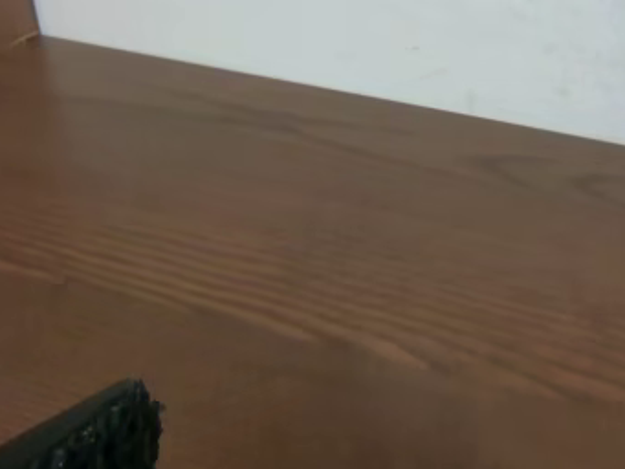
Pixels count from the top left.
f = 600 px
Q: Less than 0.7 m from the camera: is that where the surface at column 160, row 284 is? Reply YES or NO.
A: YES
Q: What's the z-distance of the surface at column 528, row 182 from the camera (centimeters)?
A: Roughly 48.6 cm from the viewpoint.
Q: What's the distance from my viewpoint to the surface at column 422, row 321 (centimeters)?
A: 34.7 cm or so.
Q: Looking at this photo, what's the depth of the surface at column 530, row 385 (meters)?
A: Its depth is about 0.307 m.
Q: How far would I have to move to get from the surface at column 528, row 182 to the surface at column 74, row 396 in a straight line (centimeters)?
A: I get 36.4 cm.
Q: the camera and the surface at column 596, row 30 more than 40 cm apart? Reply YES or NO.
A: YES
